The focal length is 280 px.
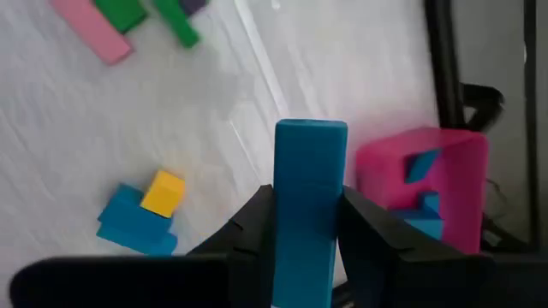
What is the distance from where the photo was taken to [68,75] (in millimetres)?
236

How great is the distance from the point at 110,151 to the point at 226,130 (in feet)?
0.364

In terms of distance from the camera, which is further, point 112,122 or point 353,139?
point 353,139

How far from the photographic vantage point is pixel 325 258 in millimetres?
98

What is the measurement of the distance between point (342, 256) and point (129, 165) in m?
0.247

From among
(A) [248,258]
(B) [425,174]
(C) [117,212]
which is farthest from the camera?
(B) [425,174]

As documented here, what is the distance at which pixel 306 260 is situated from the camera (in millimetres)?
99

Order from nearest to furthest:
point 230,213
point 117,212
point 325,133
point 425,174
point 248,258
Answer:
point 248,258
point 325,133
point 117,212
point 230,213
point 425,174

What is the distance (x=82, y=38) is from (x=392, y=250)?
26.6 centimetres

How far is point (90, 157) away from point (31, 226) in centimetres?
9.0

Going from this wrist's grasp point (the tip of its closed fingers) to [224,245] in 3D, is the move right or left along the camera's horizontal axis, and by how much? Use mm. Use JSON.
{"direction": "left", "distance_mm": 22}

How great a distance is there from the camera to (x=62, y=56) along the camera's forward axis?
0.231 meters

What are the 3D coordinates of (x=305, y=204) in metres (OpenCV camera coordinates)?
(0.011, 0.017, 0.095)

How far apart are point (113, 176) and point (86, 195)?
0.032m

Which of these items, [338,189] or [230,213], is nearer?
[338,189]

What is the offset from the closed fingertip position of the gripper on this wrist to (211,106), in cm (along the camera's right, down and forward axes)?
(-7.3, -6.6, 16.5)

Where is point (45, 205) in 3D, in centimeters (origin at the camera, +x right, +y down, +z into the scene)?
(-21.8, 4.8, 26.3)

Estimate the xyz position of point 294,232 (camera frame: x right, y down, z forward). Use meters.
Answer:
(0.007, 0.027, 0.098)

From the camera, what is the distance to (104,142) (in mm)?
260

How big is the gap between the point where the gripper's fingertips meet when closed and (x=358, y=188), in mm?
254

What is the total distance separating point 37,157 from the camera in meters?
0.249

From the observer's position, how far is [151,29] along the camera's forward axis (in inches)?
9.52

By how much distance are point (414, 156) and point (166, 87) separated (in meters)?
0.297

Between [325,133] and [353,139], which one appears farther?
[353,139]

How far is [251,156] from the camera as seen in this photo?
30.1 cm

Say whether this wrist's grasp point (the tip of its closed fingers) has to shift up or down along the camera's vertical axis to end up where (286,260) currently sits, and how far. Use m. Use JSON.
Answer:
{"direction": "down", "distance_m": 0.020}

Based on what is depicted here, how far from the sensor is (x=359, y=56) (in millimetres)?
298
